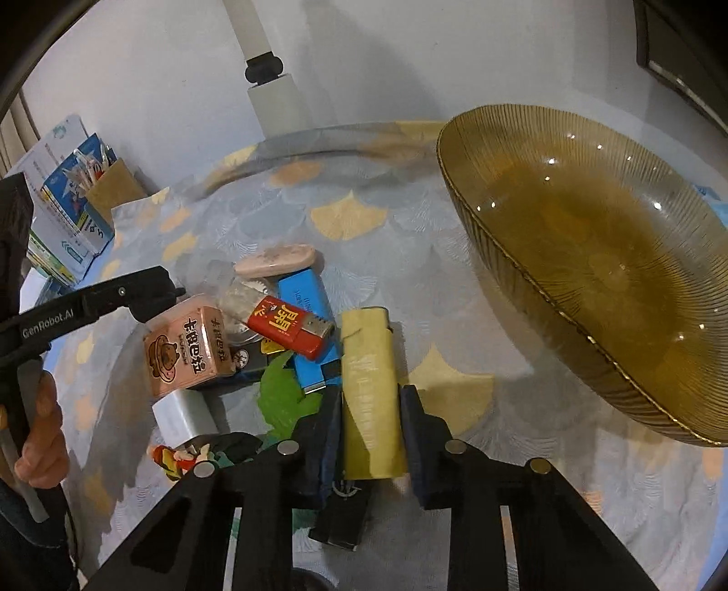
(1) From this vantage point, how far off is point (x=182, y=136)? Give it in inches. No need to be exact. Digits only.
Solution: 11
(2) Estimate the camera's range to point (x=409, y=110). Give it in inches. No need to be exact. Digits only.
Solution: 9
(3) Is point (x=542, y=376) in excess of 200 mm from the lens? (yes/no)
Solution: no
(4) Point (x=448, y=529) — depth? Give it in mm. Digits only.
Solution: 99
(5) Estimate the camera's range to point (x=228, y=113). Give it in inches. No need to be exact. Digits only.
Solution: 10
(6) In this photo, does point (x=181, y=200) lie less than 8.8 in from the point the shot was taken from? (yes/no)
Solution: no
